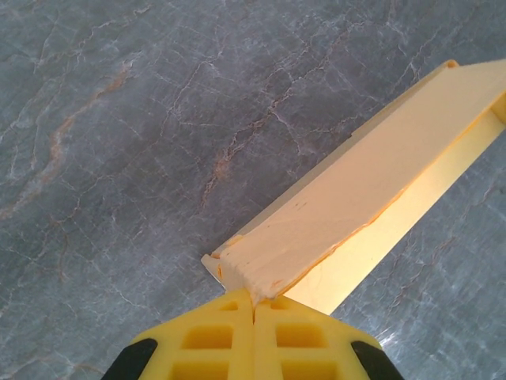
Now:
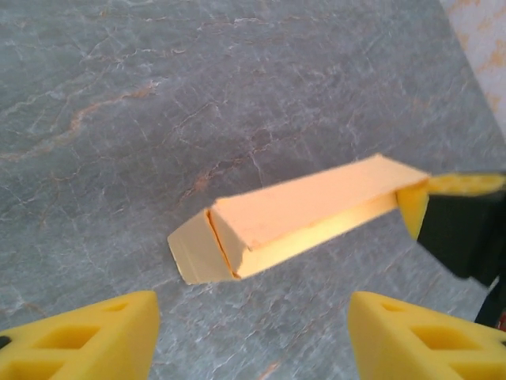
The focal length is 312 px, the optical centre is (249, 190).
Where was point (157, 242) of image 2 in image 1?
[193, 256]
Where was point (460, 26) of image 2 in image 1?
out of view
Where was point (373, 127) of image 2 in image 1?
[424, 12]
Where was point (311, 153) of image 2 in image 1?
[348, 79]
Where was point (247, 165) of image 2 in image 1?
[270, 125]
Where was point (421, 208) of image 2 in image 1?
out of view
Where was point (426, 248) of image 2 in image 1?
moved
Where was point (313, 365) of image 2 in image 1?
[417, 339]
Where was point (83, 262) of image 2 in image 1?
[119, 304]
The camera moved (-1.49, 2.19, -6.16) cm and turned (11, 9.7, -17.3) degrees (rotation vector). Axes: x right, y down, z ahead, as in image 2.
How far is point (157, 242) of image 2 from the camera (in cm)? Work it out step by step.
In image 1: (193, 256)
Lens distortion: small
Corrected for the turn = (193, 256) rotated by (-11, -9.7, 17.3) degrees = (103, 296)
Parallax in x = 103 − 157 = -54 px
Pixels from centre = 103 − 249 = -146 px
Depth = (focal length × move right − pixels from centre × move ahead) ÷ parallax = (312 × (-1.49) − (-146) × (-6.16)) ÷ (-54) = (-464.88 − 899.36) ÷ (-54) = -1364.24 ÷ (-54) = 25.3 cm
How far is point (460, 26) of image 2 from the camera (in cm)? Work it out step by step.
In image 1: out of view, so can't triangulate
Depth by eye ≈ 60.1 cm
